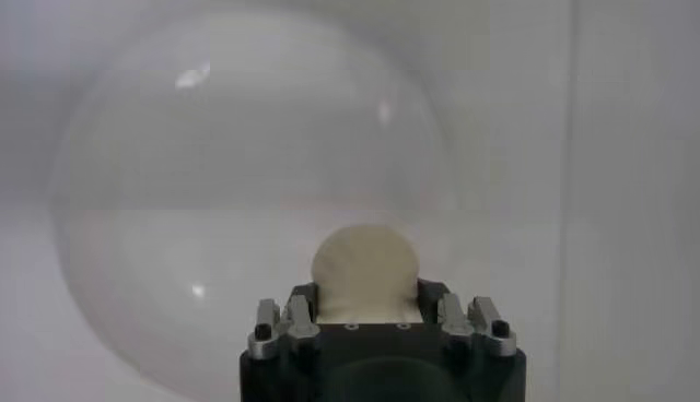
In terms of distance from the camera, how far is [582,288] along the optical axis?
399mm

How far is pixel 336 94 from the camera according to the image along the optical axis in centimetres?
31.0

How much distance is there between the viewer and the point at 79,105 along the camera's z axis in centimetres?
26.9

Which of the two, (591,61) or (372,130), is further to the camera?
(591,61)

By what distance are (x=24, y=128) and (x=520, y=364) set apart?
35.0 centimetres

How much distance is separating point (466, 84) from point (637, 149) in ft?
0.760

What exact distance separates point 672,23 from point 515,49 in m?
0.218

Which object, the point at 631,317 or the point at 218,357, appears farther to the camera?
the point at 631,317

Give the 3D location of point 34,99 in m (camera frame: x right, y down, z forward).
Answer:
(-0.233, -0.079, 0.261)

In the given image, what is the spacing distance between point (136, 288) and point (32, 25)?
0.206 m

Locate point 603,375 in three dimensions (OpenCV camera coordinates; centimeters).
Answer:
(29.3, 19.6, 41.6)

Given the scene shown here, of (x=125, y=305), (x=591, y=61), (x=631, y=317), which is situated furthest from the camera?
(x=631, y=317)

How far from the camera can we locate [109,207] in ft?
0.880

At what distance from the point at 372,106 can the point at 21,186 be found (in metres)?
0.276

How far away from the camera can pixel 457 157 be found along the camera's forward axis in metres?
0.355

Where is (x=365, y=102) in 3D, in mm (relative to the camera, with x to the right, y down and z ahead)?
(11, -92, 316)

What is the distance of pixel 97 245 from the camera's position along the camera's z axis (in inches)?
10.52

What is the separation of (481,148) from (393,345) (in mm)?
267

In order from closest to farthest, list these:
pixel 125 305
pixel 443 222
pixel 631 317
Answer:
pixel 125 305 < pixel 443 222 < pixel 631 317

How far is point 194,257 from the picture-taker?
29.1cm

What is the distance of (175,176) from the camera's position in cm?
28.3

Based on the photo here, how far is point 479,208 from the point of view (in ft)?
1.199

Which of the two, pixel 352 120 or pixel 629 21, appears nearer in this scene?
pixel 352 120
